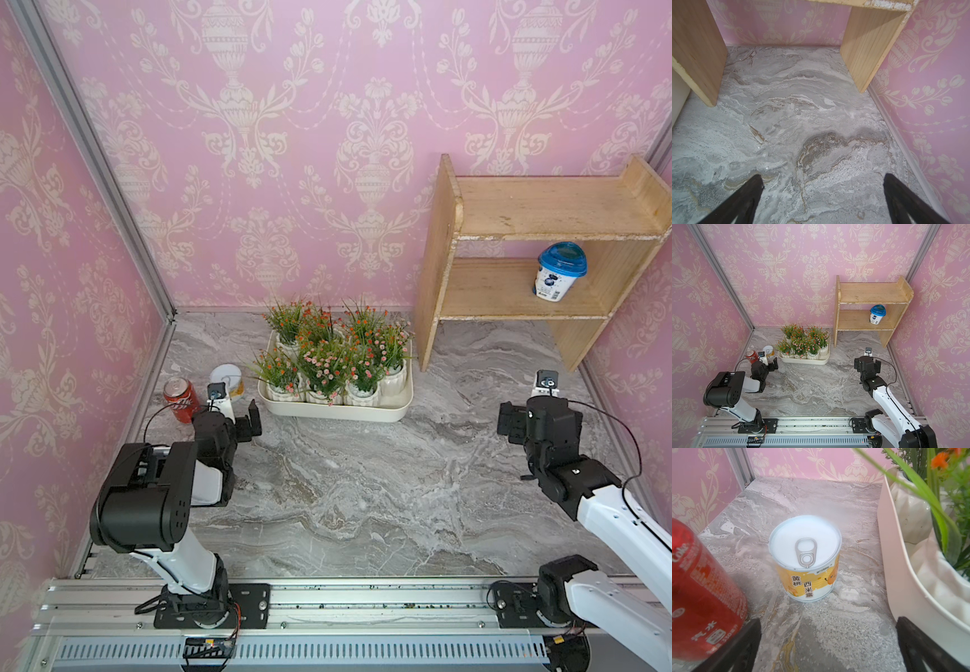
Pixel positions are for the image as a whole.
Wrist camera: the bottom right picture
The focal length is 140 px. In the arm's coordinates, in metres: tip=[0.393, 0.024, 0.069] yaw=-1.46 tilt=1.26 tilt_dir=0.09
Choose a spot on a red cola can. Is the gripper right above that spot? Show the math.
Red cola can: pixel (674, 584)
Where the gripper would land: (827, 645)
Error right in the image ≈ -0.086 m
Error up in the image ≈ 0.008 m
Image right, in the arm's axes = (cos(yaw), sin(yaw)) = (cos(-1.46), sin(-1.46)) = (0.111, -0.994)
Image up, in the arm's axes = (-sin(yaw), cos(yaw)) = (0.994, 0.111)
Move = error right × image right + error up × image up = -0.086 × (0.111, -0.994) + 0.008 × (0.994, 0.111) = (-0.002, 0.086) m
Target = tip + move = (0.393, 0.024) + (-0.002, 0.086) = (0.391, 0.110) m
Length of the move = √((-0.002)² + 0.086²) = 0.086 m
Lined up (within 0.02 m)? 0.086 ≥ 0.02, so no
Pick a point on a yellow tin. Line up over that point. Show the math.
Yellow tin: pixel (806, 556)
Where the gripper would land: (827, 645)
Error right in the image ≈ -0.022 m
Error up in the image ≈ 0.055 m
Image right, in the arm's axes = (cos(yaw), sin(yaw)) = (cos(-1.46), sin(-1.46)) = (0.111, -0.994)
Image up, in the arm's axes = (-sin(yaw), cos(yaw)) = (0.994, 0.111)
Move = error right × image right + error up × image up = -0.022 × (0.111, -0.994) + 0.055 × (0.994, 0.111) = (0.052, 0.028) m
Target = tip + move = (0.393, 0.024) + (0.052, 0.028) = (0.445, 0.052) m
Length of the move = √(0.052² + 0.028²) = 0.059 m
Lined up to begin with (within 0.02 m)? 0.059 ≥ 0.02, so no
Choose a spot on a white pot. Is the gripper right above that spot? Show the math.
White pot: pixel (910, 508)
Where the gripper would land: (827, 645)
Error right in the image ≈ 0.112 m
Error up in the image ≈ 0.136 m
Image right, in the arm's axes = (cos(yaw), sin(yaw)) = (cos(-1.46), sin(-1.46)) = (0.111, -0.994)
Image up, in the arm's axes = (-sin(yaw), cos(yaw)) = (0.994, 0.111)
Move = error right × image right + error up × image up = 0.112 × (0.111, -0.994) + 0.136 × (0.994, 0.111) = (0.148, -0.096) m
Target = tip + move = (0.393, 0.024) + (0.148, -0.096) = (0.541, -0.072) m
Length of the move = √(0.148² + (-0.096)²) = 0.176 m
Lined up (within 0.02 m)? 0.176 ≥ 0.02, so no
